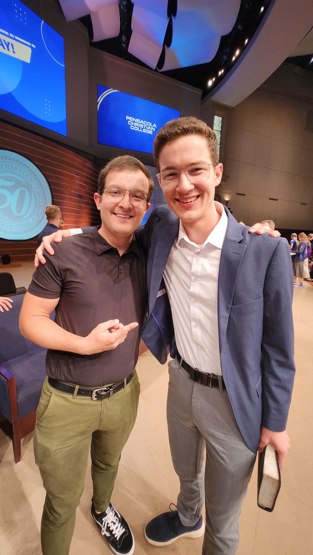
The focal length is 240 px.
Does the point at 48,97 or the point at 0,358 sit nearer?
the point at 0,358

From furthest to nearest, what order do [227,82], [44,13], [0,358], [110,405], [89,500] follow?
[227,82], [44,13], [0,358], [89,500], [110,405]

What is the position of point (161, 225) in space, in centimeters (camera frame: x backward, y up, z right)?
(-128, 28, 3)

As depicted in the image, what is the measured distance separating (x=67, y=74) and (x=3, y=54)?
2160 millimetres

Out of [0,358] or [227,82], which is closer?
[0,358]

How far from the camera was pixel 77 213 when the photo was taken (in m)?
7.55

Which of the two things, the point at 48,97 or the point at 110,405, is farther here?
the point at 48,97

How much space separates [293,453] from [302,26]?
994 cm

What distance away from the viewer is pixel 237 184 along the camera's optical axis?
42.5 feet

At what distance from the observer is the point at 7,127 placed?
529cm

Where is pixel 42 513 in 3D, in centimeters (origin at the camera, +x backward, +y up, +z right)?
(-127, -125, -60)

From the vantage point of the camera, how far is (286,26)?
6.59 metres

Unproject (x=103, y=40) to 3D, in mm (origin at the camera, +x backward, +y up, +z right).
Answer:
(-8070, 8011, -1776)

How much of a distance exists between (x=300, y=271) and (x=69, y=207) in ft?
26.7

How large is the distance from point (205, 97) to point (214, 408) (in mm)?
13134

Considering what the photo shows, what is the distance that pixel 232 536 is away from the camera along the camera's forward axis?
111 centimetres

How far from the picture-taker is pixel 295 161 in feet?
47.2

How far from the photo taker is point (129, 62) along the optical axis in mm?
8633

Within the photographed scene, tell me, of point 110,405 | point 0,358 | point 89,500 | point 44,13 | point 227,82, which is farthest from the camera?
point 227,82

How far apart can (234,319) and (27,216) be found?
6.22m

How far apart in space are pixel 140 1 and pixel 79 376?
352 inches

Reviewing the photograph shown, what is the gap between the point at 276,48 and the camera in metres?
7.52

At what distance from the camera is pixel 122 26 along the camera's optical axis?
7055 mm
